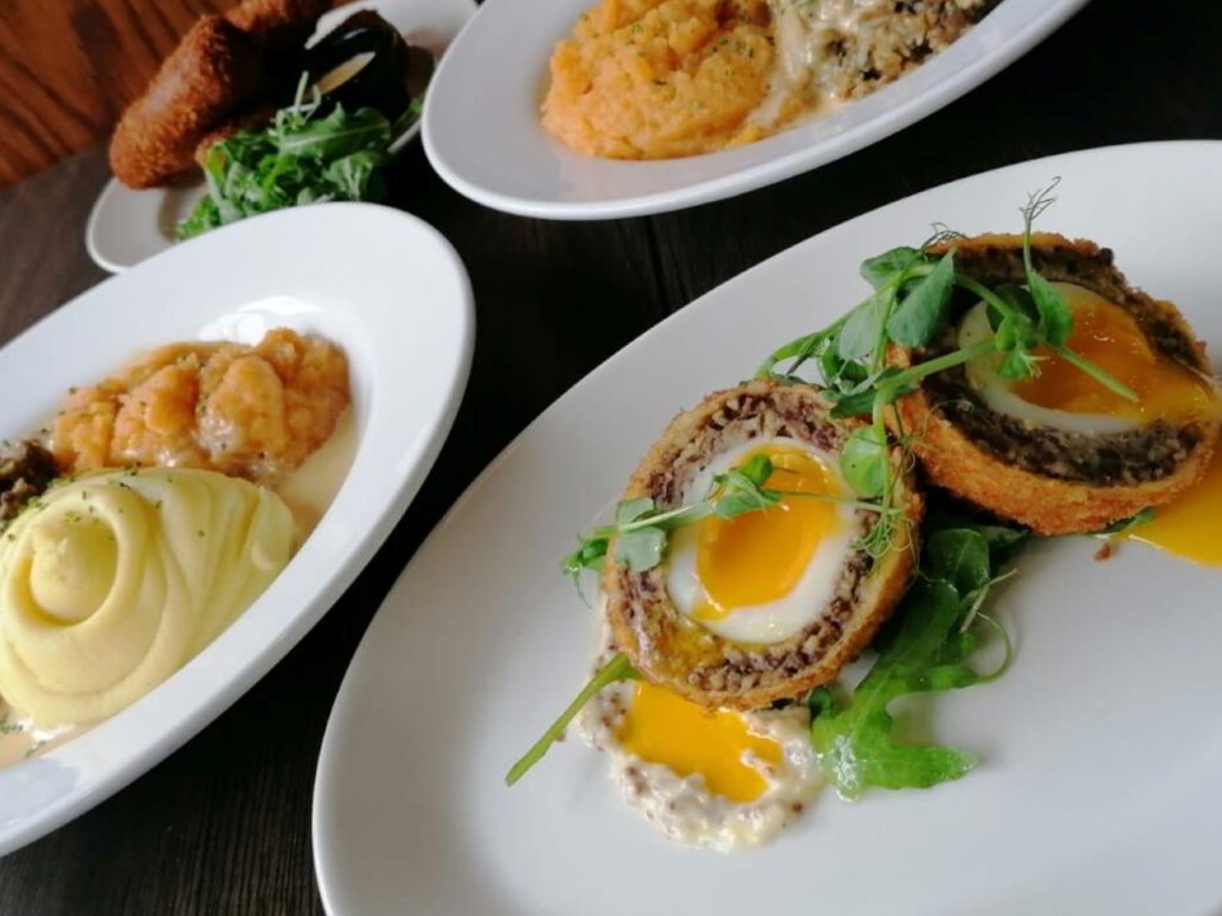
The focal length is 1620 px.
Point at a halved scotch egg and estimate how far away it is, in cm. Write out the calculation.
Pixel: (759, 561)
Edge pixels: (703, 706), (819, 392)
Apparent span = √((819 - 703)² + (706 - 392)²) = 335 px
Real span ≈ 7.3 cm
Depth = focal length × real span / apparent span = 1620 × 7.3 / 335 = 35.3 cm
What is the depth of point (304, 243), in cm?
50.2
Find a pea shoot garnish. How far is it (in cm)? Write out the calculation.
Pixel: (920, 319)
Edge pixels: (763, 365), (1065, 301)
Apparent span = √((1065 - 763)² + (365 - 301)²) = 309 px
Real span ≈ 6.4 cm
Depth = focal length × real span / apparent span = 1620 × 6.4 / 309 = 33.6 cm
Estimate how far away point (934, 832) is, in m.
0.306
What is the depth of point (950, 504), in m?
0.352
